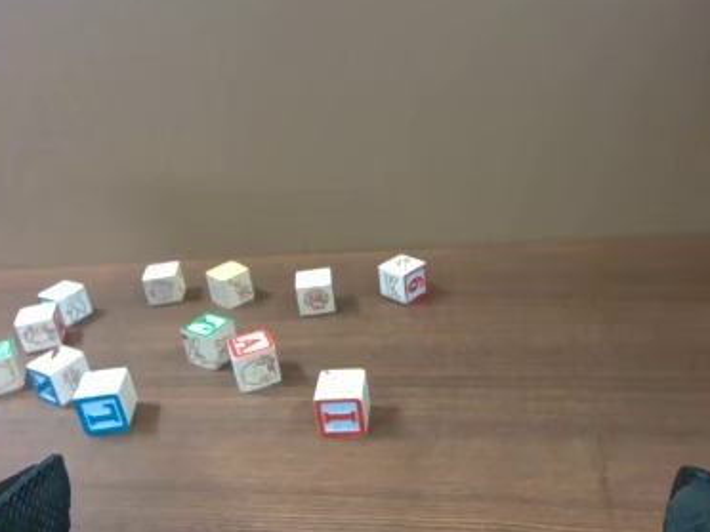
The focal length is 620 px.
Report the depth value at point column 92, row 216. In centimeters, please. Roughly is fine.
The camera is 67cm from point column 92, row 216.

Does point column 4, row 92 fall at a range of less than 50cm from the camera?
no

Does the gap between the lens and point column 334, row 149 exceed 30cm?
yes

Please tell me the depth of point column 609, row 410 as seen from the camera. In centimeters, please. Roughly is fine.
Maybe 38cm.

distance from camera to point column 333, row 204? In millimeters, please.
Close to 625mm.

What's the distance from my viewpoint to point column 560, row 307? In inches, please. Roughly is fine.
19in from the camera.

